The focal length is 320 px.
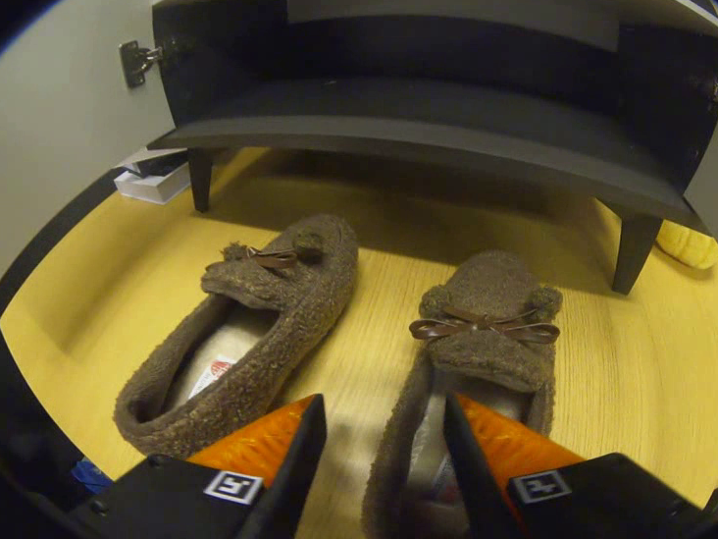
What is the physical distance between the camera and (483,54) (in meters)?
0.293

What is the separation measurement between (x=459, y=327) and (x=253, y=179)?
0.331 metres

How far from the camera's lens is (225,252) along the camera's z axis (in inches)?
7.49

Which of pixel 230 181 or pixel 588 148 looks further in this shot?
pixel 230 181

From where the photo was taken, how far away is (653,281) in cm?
21.5

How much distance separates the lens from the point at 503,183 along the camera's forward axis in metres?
0.336

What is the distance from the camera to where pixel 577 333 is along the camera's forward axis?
0.629ft

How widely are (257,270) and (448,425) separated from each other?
0.127 metres

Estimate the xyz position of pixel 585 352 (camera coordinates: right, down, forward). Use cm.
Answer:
(16.5, 7.0, 17.9)

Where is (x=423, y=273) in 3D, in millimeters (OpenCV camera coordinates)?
(51, 4, 246)

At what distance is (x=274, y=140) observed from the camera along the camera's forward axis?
0.653ft

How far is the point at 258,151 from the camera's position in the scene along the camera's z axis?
0.426m

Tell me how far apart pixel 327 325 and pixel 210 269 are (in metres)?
0.078

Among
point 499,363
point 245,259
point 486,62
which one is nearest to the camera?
point 499,363

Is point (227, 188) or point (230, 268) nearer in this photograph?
point (230, 268)

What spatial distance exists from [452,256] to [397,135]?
4.97 inches

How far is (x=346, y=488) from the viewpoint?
13.6cm

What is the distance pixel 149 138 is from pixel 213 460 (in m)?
0.283

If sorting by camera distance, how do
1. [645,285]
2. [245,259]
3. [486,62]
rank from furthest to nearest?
[486,62] > [645,285] > [245,259]

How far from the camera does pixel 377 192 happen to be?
32.9 centimetres

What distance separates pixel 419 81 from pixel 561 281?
29.3 centimetres

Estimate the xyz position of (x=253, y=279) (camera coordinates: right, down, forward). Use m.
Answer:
(-0.054, 0.006, 0.155)

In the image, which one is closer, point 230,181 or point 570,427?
point 570,427
